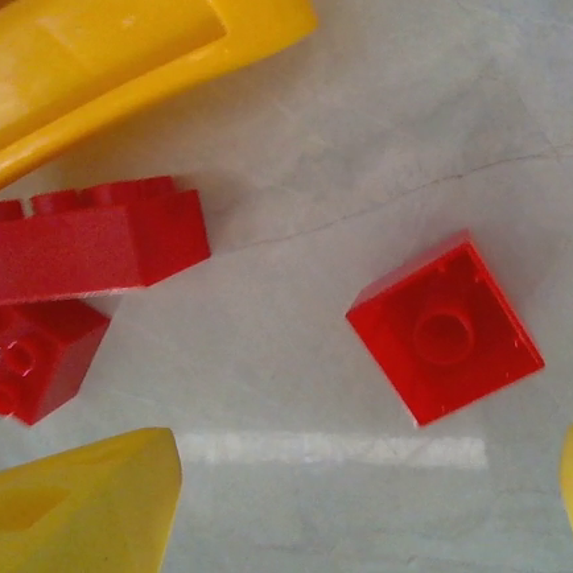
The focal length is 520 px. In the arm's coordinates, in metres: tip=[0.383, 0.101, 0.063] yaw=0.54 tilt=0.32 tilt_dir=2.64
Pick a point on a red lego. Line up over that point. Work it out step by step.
Red lego: pixel (437, 322)
Spot straight below the gripper: (385, 394)
Offset right in the image ≈ 0.011 m
Offset up in the image ≈ 0.017 m
Image right, in the arm's axes = (cos(yaw), sin(yaw)) = (cos(0.54), sin(0.54)) = (0.858, 0.514)
Image up, in the arm's axes = (-sin(yaw), cos(yaw)) = (-0.514, 0.858)
Move = offset right × image right + offset up × image up = 0.011 × (0.858, 0.514) + 0.017 × (-0.514, 0.858) = (0.001, 0.020) m
Goal = tip + move = (0.383, 0.101) + (0.001, 0.020) = (0.384, 0.121) m
Distance to move = √(0.001² + 0.020²) = 0.02002 m
Lined up to begin with (within 0.02 m)? 0.02002 ≥ 0.02, so no
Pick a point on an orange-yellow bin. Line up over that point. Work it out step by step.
Orange-yellow bin: pixel (77, 32)
Spot straight below the gripper: (385, 394)
Offset right in the image ≈ -0.054 m
Offset up in the image ≈ 0.075 m
Image right, in the arm's axes = (cos(yaw), sin(yaw)) = (cos(0.54), sin(0.54)) = (0.858, 0.514)
Image up, in the arm's axes = (-sin(yaw), cos(yaw)) = (-0.514, 0.858)
Move = offset right × image right + offset up × image up = -0.054 × (0.858, 0.514) + 0.075 × (-0.514, 0.858) = (-0.085, 0.037) m
Goal = tip + move = (0.383, 0.101) + (-0.085, 0.037) = (0.298, 0.138) m
Distance to move = √((-0.085)² + 0.037²) = 0.093 m
Lined up to begin with (within 0.02 m)? 0.093 ≥ 0.02, so no
